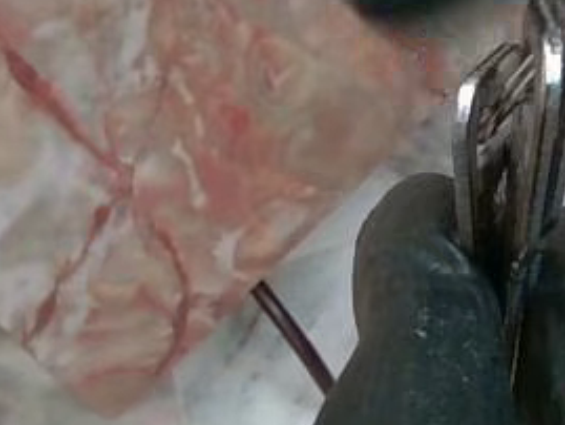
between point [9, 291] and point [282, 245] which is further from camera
I'd go with point [282, 245].
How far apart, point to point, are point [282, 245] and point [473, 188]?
Around 790 mm.
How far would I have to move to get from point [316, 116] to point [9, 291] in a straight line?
Around 323 mm.
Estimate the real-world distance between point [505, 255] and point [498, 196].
The distance is about 6 mm.
